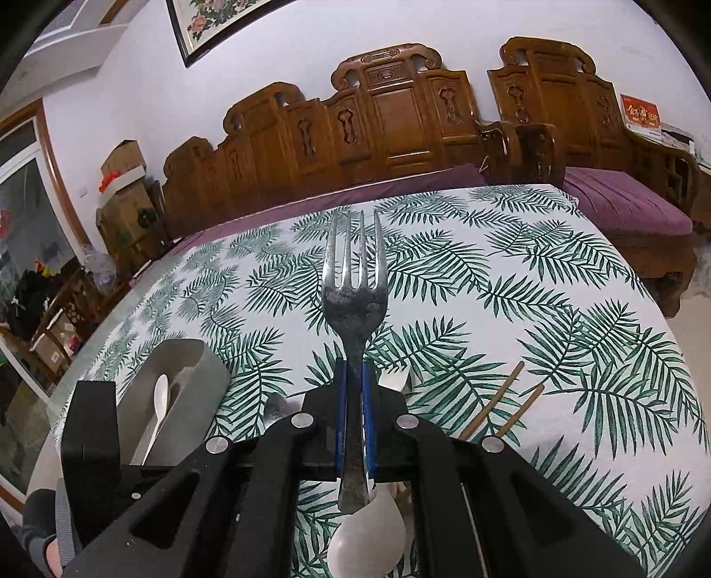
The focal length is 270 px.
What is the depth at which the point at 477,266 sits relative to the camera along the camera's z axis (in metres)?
0.32

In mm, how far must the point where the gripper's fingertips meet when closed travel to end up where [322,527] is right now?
131

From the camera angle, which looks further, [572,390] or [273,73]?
[273,73]

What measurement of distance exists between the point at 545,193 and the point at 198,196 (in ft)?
6.17

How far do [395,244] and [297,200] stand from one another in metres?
1.08

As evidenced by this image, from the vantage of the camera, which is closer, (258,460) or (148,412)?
(258,460)

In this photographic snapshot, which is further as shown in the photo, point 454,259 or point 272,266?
point 272,266

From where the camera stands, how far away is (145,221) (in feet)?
4.78

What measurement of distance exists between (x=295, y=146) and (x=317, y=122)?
0.573 feet

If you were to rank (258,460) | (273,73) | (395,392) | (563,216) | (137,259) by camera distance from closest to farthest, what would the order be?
(258,460)
(395,392)
(563,216)
(273,73)
(137,259)

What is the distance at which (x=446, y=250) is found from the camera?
1.225 ft

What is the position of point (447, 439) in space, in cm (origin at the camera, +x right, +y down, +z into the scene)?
(2.8, 4.1, 7.0)

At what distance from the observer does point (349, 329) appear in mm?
117

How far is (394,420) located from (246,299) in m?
0.40

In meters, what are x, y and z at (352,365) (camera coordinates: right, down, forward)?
(0.000, 0.028, 0.116)

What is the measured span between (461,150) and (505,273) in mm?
974

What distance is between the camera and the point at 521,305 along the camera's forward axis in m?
0.25

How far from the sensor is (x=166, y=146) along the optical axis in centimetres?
143.5

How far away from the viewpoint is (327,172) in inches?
48.65

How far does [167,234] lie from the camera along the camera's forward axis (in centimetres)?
170.3

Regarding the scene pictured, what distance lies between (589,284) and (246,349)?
1.424 ft

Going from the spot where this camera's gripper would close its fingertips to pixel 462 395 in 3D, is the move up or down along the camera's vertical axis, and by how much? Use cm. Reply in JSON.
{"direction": "down", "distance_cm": 4.1}

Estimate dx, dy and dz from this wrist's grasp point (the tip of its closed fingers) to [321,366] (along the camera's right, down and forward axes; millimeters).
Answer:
(-34, 31, 144)

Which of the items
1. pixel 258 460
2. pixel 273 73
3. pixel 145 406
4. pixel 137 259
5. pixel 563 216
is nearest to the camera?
pixel 258 460

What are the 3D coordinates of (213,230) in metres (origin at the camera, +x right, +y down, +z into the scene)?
(-0.850, -0.417, 1.466)

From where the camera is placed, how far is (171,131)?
53.05 inches

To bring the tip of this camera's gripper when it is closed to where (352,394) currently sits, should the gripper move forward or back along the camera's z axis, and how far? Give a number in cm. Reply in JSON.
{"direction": "back", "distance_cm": 3.0}
